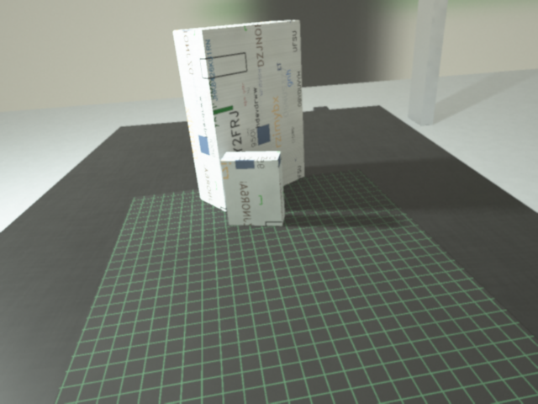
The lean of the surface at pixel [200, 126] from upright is 0°.
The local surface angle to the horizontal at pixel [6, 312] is 0°.
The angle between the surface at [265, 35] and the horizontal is 90°.
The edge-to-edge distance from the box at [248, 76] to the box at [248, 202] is 1.4 centimeters.
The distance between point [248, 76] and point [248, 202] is 14.6 centimeters.
